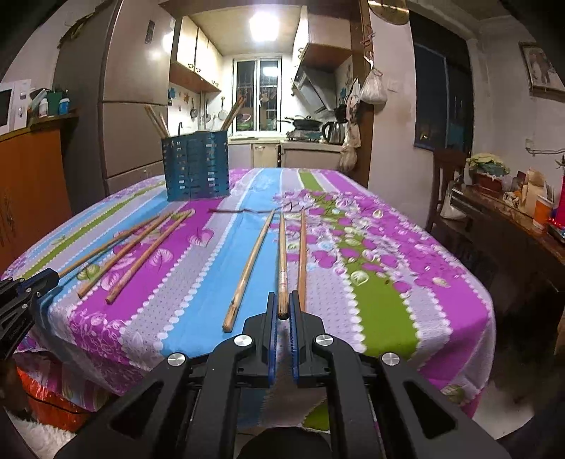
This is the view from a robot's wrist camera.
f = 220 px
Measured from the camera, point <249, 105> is 310.7 centimeters away.
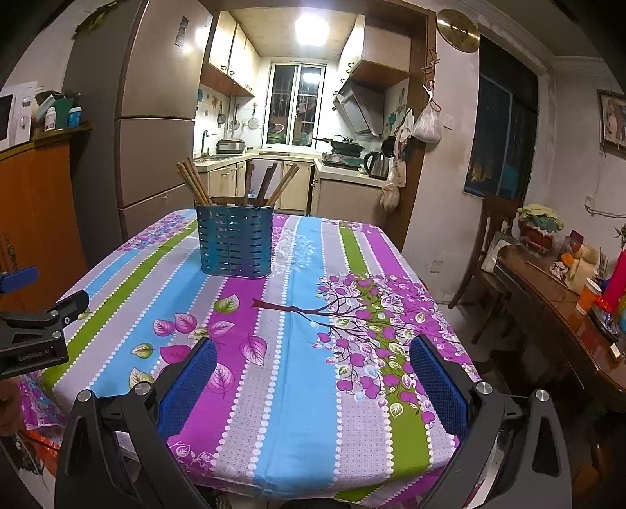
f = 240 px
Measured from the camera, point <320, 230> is 74.2 centimeters away.
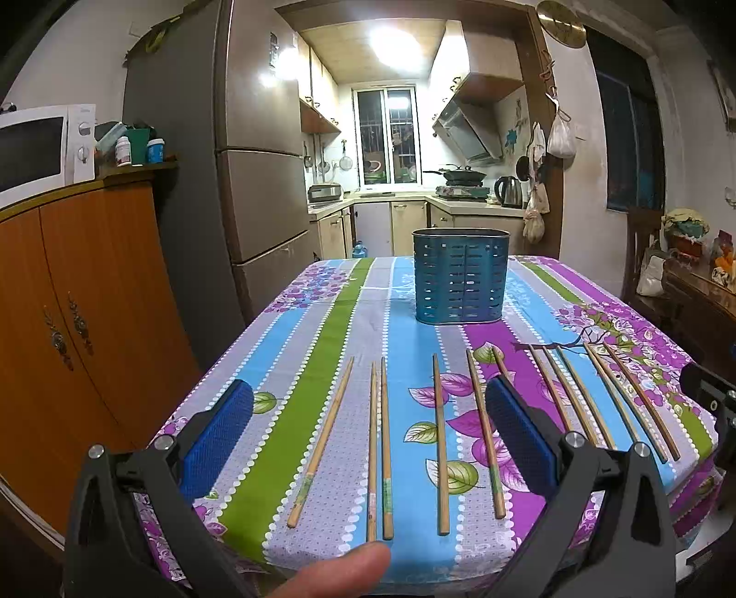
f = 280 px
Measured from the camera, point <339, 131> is 294.5 centimeters away.
